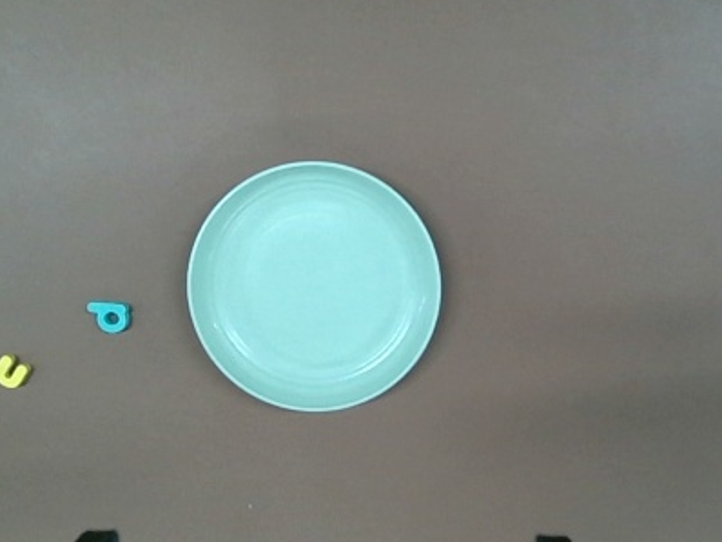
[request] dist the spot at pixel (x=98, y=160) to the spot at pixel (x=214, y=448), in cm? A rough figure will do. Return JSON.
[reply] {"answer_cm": 26}
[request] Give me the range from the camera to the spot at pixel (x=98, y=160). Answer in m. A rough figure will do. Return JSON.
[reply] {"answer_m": 0.57}
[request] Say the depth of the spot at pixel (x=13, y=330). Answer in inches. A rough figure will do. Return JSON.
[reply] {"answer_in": 23}
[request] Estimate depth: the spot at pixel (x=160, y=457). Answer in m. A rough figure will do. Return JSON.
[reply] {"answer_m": 0.60}
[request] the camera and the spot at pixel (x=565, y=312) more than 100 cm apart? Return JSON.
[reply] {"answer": false}
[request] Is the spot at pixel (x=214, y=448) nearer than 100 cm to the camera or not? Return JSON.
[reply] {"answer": true}
